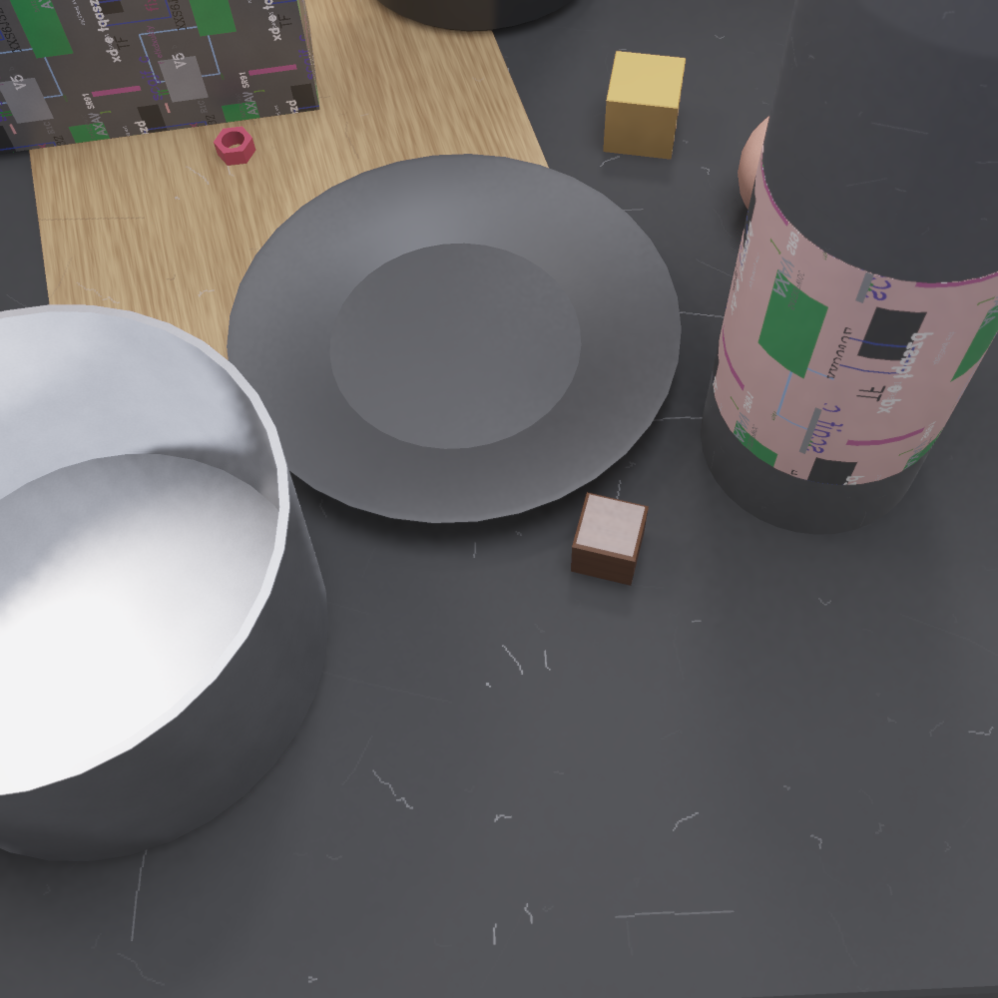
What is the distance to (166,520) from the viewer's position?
472mm

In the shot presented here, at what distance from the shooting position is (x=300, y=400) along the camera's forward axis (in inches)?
19.24

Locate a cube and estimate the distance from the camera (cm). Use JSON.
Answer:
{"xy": [609, 538], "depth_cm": 44.3}

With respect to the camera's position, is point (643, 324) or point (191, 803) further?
point (643, 324)

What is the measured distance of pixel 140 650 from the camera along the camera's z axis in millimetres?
446

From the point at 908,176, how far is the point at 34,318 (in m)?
0.285

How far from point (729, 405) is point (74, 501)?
0.260 m

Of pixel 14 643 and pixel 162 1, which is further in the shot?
pixel 162 1

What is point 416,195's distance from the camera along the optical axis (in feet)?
1.763

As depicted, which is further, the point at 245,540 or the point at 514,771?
the point at 245,540

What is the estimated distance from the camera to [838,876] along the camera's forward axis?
0.406 metres

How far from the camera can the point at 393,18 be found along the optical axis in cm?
61.2

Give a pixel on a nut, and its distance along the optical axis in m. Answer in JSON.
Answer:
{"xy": [233, 139], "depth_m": 0.570}

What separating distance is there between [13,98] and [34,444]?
18.6 centimetres

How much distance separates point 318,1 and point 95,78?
13.5 centimetres

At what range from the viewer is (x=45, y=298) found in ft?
1.756

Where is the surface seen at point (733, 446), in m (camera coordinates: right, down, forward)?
(0.088, -0.020, 0.450)

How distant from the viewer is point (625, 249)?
1.693ft

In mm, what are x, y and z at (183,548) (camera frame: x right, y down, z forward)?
(-123, 19, 466)
